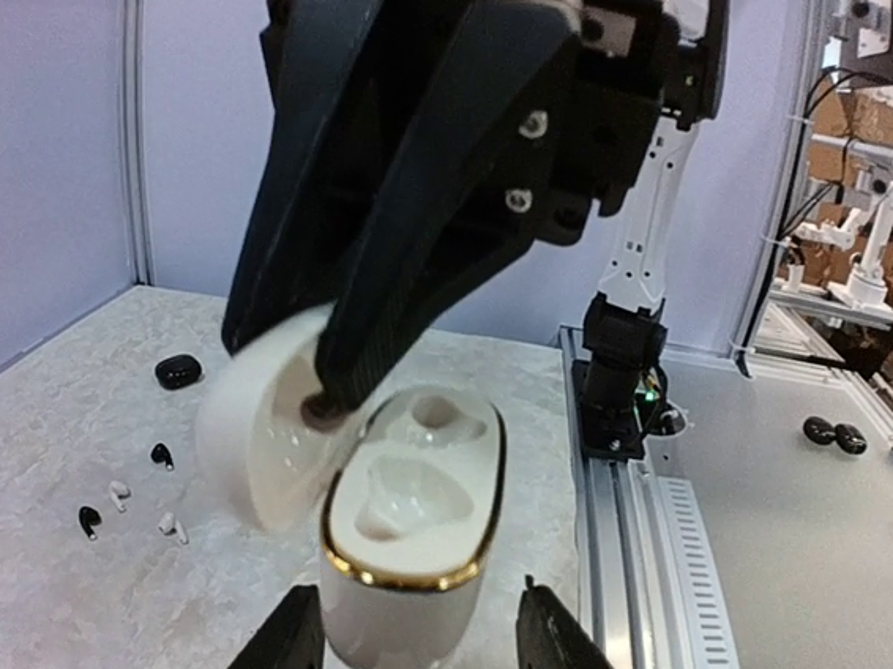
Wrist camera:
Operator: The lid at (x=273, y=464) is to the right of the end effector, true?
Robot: no
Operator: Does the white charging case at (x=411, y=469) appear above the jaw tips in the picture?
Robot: yes
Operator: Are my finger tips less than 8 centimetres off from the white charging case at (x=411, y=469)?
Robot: yes
